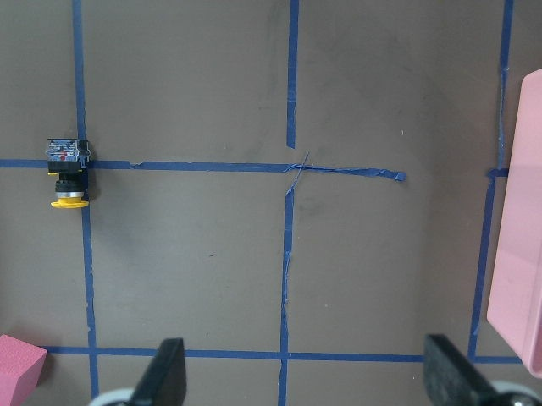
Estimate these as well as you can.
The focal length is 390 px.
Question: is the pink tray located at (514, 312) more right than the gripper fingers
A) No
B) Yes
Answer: B) Yes

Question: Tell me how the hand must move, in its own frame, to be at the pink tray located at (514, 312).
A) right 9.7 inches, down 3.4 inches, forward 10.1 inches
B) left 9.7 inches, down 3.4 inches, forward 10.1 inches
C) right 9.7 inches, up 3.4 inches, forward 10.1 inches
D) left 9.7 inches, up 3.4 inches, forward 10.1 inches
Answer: A) right 9.7 inches, down 3.4 inches, forward 10.1 inches

